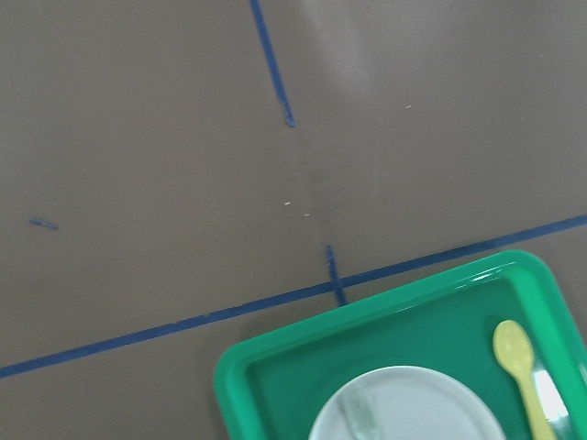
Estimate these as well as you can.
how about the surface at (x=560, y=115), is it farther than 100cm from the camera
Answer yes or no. No
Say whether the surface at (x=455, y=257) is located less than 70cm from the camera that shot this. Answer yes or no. Yes
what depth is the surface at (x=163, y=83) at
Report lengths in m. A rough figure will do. 0.46
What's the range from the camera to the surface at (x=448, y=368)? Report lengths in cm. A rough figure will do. 42
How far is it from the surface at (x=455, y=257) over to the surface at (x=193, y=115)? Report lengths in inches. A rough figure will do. 12
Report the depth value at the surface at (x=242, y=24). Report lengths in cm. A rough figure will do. 47
